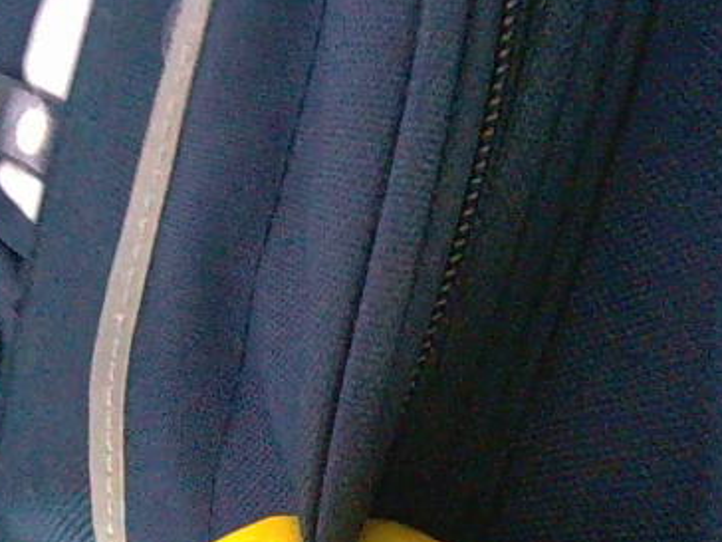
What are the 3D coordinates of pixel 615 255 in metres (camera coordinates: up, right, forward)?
(0.002, 0.033, 0.103)

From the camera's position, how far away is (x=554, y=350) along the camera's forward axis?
10.4cm

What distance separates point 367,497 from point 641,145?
0.193 ft

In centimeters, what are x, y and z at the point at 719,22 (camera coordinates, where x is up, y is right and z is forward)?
(3.2, 4.6, 10.3)

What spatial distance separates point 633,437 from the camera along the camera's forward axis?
9.6 centimetres

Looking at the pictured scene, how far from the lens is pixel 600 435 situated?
0.10m

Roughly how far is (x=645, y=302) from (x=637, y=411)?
1.4 centimetres

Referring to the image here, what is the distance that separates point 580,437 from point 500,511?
0.01 meters

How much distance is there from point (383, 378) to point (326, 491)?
13 millimetres

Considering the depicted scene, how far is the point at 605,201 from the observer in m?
0.10

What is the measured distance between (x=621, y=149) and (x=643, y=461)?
41 millimetres

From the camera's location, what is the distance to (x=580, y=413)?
0.328 ft

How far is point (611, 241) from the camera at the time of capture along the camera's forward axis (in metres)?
0.10

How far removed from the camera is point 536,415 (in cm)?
10.3

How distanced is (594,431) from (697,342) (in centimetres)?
1.6

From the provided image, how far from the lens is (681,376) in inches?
3.75

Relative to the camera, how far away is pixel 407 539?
82 mm

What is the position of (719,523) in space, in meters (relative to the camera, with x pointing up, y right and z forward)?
(-0.027, 0.038, 0.085)
